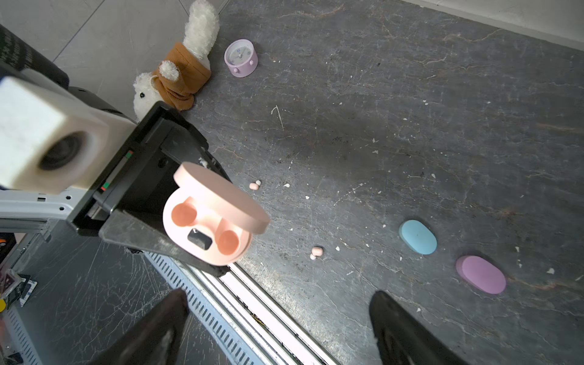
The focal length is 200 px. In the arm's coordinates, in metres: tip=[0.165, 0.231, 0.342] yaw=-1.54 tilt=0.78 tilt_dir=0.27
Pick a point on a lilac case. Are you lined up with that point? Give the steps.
Lilac case: pixel (481, 274)
Spot straight below the gripper: (315, 259)
Offset right in the image: about 0.261 m
Offset up in the image: about -0.016 m
Image right, in the arm's axes = (cos(yaw), sin(yaw)) = (cos(-1.54), sin(-1.54)) = (0.031, -1.000)
Image up, in the arm's axes = (-sin(yaw), cos(yaw)) = (1.000, 0.031)
Move = offset right * image right + offset up * image up = 0.261 * (0.031, -1.000) + (-0.016) * (1.000, 0.031) = (-0.008, -0.261) m
Target = tip + move = (0.165, 0.231) + (-0.008, -0.261) = (0.157, -0.030) m
Length of the move = sqrt((-0.008)^2 + (-0.261)^2) = 0.261 m
Lined up (within 0.02 m)? 0.261 >= 0.02, so no
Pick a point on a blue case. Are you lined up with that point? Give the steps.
Blue case: pixel (417, 236)
Spot straight below the gripper: (315, 259)
Offset right in the image: about 0.179 m
Offset up in the image: about 0.038 m
Image right, in the arm's axes = (cos(yaw), sin(yaw)) = (cos(-1.54), sin(-1.54)) = (0.031, -1.000)
Image up, in the arm's axes = (-sin(yaw), cos(yaw)) = (1.000, 0.031)
Move = offset right * image right + offset up * image up = 0.179 * (0.031, -1.000) + 0.038 * (1.000, 0.031) = (0.044, -0.178) m
Target = tip + move = (0.165, 0.231) + (0.044, -0.178) = (0.209, 0.053) m
Length of the move = sqrt(0.044^2 + (-0.178)^2) = 0.183 m
Lined up (within 0.02 m)? 0.183 >= 0.02, so no
